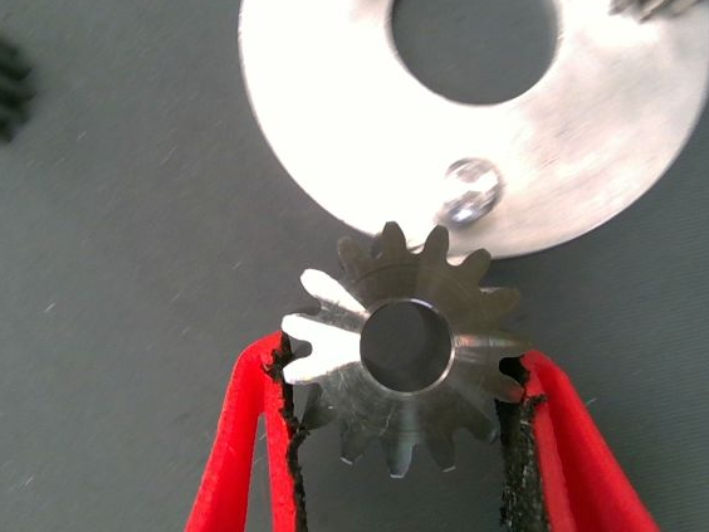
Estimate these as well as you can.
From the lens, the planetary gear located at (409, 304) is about 3.2 inches away.
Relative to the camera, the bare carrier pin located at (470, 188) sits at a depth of 5.3 inches.
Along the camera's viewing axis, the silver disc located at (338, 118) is 5.5 inches out.
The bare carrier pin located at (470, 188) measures 0.6 inches across.
